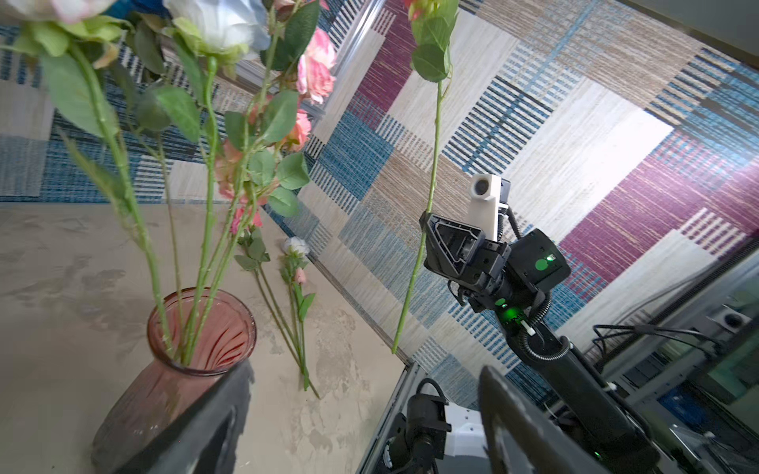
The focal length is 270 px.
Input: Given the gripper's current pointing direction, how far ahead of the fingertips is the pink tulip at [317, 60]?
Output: 8.8 inches.
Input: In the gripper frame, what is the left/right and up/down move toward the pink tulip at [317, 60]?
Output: 1.6 inches to the left; 4.3 inches up.
